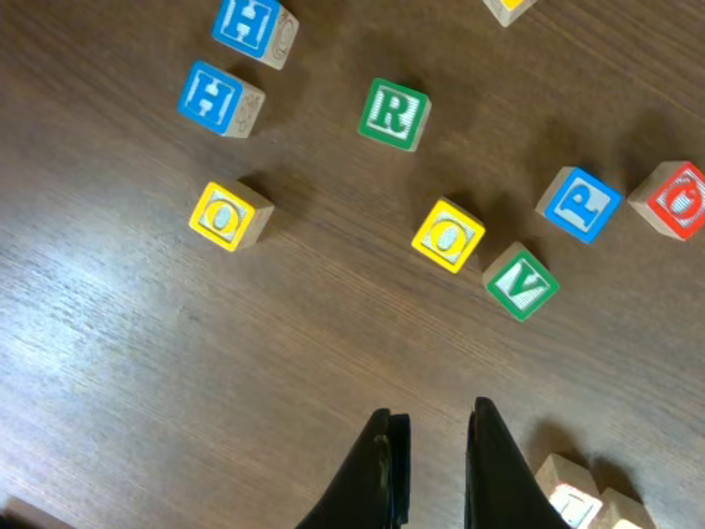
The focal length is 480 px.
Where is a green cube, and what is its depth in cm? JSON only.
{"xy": [523, 285], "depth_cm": 26.1}
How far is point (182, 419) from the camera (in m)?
0.333
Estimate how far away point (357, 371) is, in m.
0.314
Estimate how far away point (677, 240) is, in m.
0.279
